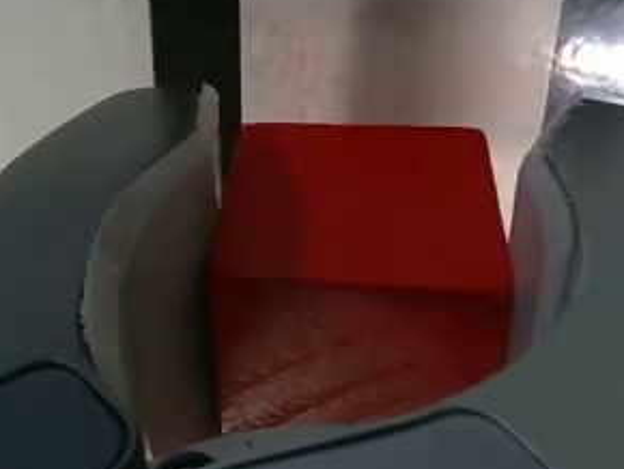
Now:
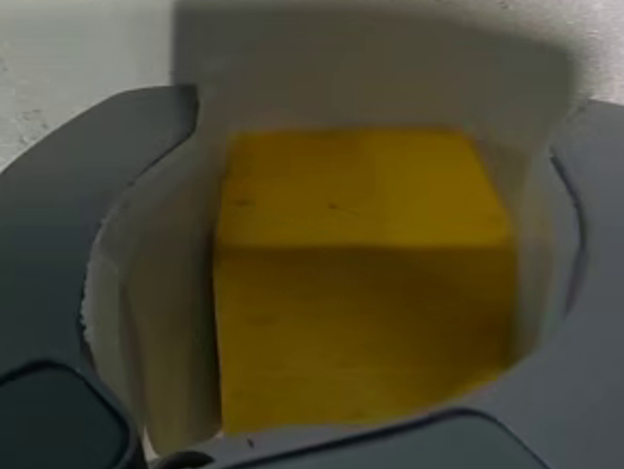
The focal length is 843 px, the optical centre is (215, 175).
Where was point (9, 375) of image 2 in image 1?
on the gripper
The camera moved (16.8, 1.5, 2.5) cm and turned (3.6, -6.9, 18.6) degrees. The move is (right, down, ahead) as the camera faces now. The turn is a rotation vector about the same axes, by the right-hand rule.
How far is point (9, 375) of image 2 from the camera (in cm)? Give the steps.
Match in image 1: it moves with the camera, so can't triangulate
Estimated depth: about 7.4 cm
